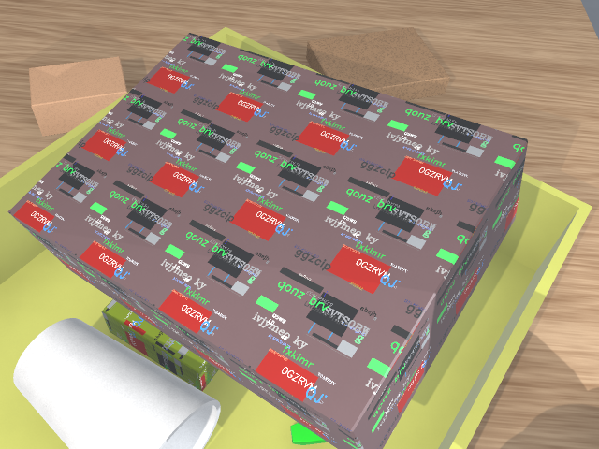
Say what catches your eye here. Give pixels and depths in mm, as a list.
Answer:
- box (381, 63): 538 mm
- cup (109, 393): 284 mm

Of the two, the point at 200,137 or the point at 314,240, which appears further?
the point at 200,137

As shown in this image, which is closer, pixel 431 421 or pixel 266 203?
pixel 266 203

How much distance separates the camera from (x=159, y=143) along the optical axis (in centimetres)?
30.6

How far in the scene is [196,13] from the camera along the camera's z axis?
1.987 ft

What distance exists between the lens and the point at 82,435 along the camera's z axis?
280 mm

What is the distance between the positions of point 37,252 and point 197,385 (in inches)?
6.01

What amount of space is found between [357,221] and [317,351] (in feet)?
0.200

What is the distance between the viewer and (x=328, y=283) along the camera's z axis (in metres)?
0.239

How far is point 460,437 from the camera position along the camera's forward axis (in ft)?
0.894

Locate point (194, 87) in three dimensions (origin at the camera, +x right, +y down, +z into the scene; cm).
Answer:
(-5.9, -7.6, 32.6)

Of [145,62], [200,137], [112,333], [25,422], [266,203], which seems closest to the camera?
[266,203]

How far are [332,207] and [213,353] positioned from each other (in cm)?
8.3

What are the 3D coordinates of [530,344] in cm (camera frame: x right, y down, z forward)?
(15.4, 8.0, 39.0)

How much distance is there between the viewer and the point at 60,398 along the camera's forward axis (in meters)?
0.289

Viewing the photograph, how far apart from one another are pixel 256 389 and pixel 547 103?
424 mm

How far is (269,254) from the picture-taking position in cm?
25.3

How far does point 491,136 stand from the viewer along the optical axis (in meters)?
0.264
